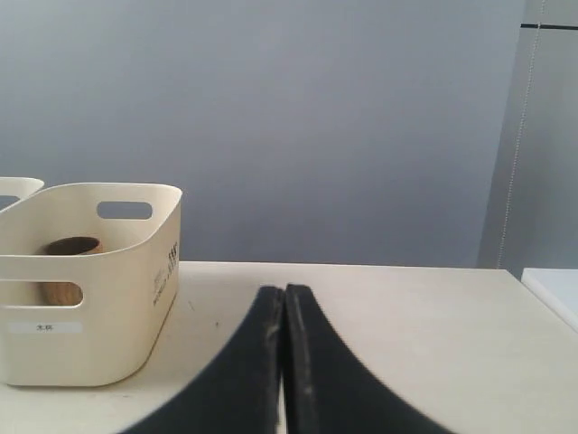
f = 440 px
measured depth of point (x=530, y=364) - 49 cm
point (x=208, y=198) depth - 96 cm
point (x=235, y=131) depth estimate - 91 cm
